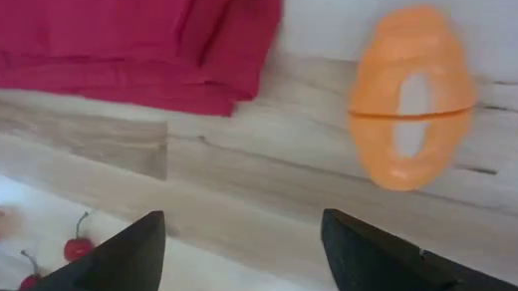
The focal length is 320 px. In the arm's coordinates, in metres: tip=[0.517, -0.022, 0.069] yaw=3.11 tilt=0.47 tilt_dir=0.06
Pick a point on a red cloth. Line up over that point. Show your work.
Red cloth: at (102, 40)
Going straight down, the gripper lands at: (298, 150)
Offset right in the picture ≈ -0.115 m
Offset up in the picture ≈ 0.053 m
Picture right, in the arm's axes = (cos(yaw), sin(yaw)) = (cos(3.11), sin(3.11)) = (-1.000, 0.032)
Picture up, in the arm's axes = (-sin(yaw), cos(yaw)) = (-0.032, -1.000)
Move = offset right × picture right + offset up × picture up = -0.115 × (-1.000, 0.032) + 0.053 × (-0.032, -1.000) = (0.113, -0.057) m
Goal = tip + move = (0.517, -0.022) + (0.113, -0.057) = (0.630, -0.079) m
Length of the move = √(0.113² + (-0.057)²) = 0.127 m
Lined up to begin with (within 0.02 m)? 0.127 ≥ 0.02, so no
